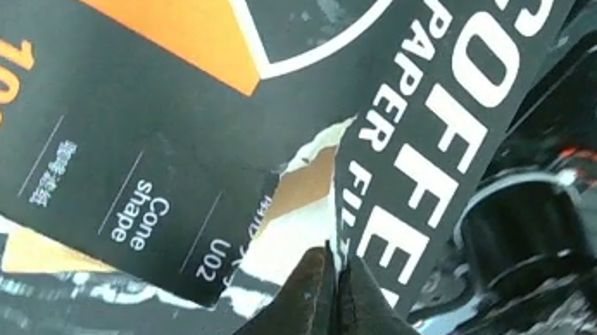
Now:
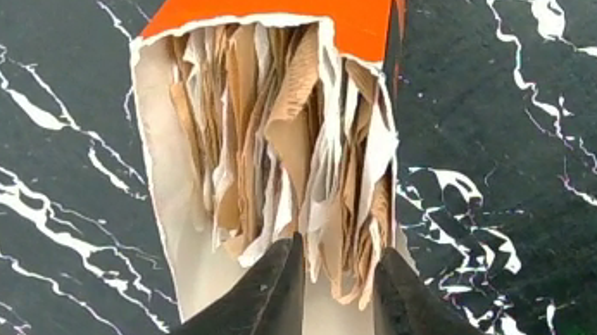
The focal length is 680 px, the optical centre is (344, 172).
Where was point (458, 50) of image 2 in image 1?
out of view
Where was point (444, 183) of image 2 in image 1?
hidden
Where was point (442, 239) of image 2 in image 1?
hidden
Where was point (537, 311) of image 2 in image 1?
hidden
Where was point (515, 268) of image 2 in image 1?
hidden
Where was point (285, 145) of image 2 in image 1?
moved
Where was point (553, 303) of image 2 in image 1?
hidden
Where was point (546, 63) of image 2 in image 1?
out of view
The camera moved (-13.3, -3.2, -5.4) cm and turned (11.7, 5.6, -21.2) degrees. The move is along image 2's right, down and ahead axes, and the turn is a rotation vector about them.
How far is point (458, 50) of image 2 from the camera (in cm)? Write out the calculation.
Same point in image 1: out of view, so can't triangulate
Depth by eye ≈ 27.9 cm
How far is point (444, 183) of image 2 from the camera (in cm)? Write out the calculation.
Same point in image 1: hidden, so can't triangulate
Depth by eye ≈ 31.9 cm
